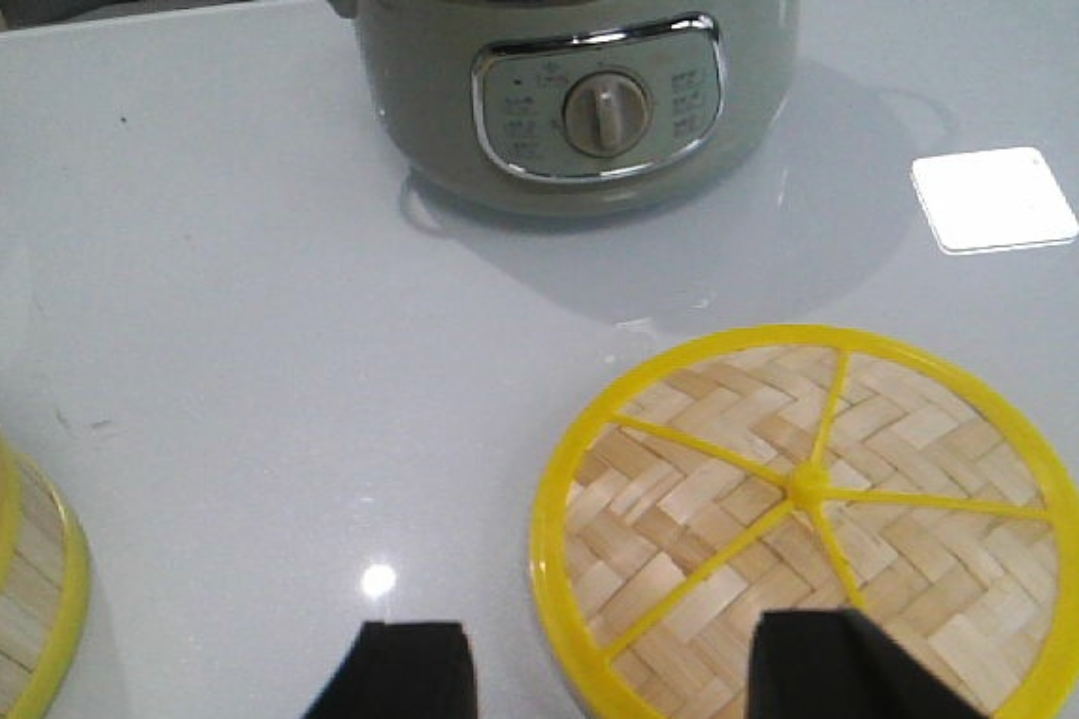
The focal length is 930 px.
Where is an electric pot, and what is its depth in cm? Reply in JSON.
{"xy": [564, 108], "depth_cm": 43.5}
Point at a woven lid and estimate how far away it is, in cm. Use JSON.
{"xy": [761, 470], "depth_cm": 37.1}
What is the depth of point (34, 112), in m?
0.635
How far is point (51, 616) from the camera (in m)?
0.377
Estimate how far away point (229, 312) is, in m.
0.505
